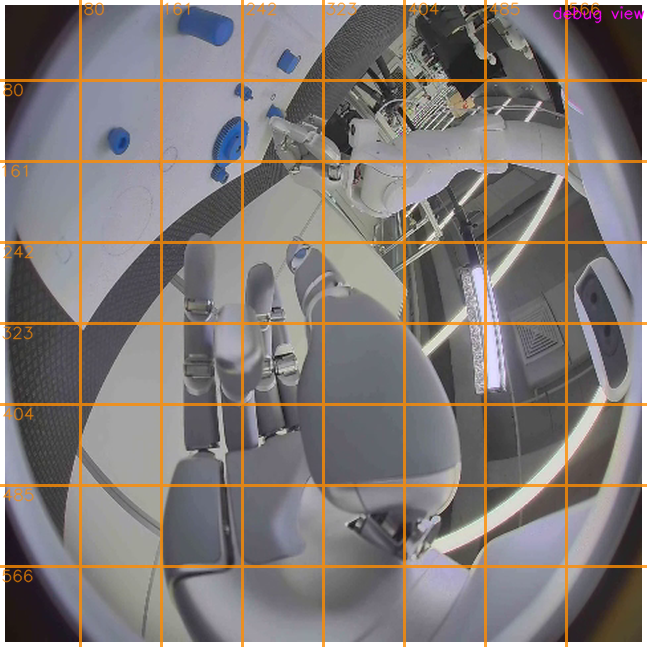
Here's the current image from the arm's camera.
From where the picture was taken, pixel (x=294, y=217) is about 133.1cm away.
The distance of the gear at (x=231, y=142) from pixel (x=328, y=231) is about 127.3cm.
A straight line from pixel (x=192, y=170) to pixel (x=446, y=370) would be 278.0cm long.
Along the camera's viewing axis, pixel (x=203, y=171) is 18.3cm out.
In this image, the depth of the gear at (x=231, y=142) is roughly 17.4cm.
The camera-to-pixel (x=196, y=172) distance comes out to 17.2cm.
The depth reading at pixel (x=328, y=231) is 136.5cm.
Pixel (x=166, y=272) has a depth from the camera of 25.8cm.
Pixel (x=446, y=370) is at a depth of 206.8cm.
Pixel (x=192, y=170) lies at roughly 16.1cm from the camera.
